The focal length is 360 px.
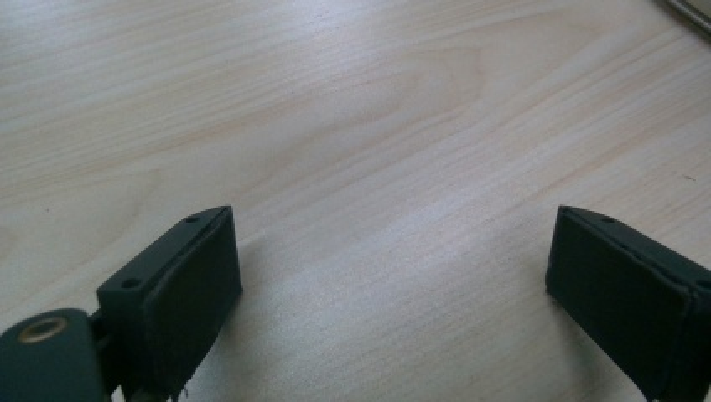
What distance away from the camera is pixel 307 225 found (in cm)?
10.7

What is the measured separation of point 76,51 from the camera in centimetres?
14.2

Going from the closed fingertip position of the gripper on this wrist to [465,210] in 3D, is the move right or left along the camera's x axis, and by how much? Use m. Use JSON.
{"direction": "right", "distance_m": 0.023}

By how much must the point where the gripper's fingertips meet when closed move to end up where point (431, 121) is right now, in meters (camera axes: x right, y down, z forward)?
(0.016, -0.034, 0.013)

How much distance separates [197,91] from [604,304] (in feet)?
0.449

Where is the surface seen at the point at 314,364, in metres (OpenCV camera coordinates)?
(-0.010, 0.041, 0.090)

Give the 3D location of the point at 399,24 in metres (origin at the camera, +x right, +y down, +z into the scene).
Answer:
(0.019, -0.073, 0.150)

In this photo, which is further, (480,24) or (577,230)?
(480,24)

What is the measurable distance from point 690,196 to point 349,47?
125mm

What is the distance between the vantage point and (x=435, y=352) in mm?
91

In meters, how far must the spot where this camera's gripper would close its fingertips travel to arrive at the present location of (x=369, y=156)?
0.022

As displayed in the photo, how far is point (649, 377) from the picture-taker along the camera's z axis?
0.062 m

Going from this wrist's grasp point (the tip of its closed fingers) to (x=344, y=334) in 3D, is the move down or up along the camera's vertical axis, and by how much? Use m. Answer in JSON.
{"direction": "down", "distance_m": 0.028}

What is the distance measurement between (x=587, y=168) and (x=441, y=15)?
86 mm

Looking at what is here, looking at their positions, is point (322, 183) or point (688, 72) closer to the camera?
point (322, 183)

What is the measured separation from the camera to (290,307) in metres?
0.096

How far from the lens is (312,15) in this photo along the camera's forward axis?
15.2 cm

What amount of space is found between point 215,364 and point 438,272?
62 millimetres

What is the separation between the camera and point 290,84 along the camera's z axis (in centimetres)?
13.3

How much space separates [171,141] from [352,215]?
0.219 feet

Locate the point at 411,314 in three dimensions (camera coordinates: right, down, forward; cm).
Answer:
(1.5, 3.0, 9.5)

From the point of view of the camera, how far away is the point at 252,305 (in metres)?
0.096

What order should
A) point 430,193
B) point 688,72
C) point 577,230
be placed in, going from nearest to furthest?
point 577,230, point 430,193, point 688,72

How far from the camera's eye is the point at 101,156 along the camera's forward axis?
11.9cm

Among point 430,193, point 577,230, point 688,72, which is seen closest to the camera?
point 577,230

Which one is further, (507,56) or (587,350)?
(507,56)

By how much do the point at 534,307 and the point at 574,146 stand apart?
0.059m
